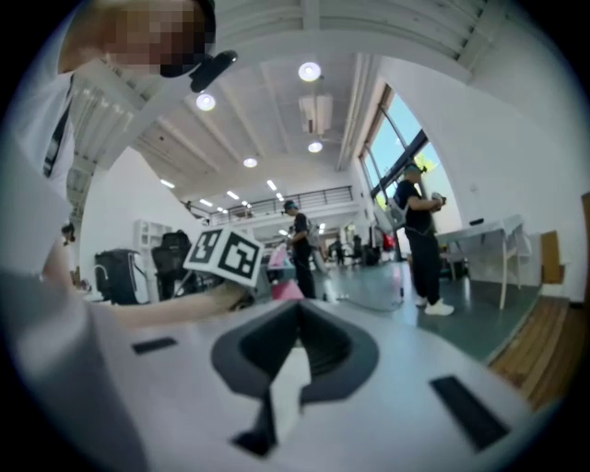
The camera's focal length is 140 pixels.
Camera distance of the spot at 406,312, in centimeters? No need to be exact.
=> 111 cm
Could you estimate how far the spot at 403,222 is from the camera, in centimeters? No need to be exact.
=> 131 cm
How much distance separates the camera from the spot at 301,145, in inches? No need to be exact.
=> 241 in
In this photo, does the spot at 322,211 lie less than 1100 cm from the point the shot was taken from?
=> yes
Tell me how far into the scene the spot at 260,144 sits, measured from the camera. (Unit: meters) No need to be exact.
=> 5.72 m
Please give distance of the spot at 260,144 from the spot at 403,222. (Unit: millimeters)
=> 6607 mm
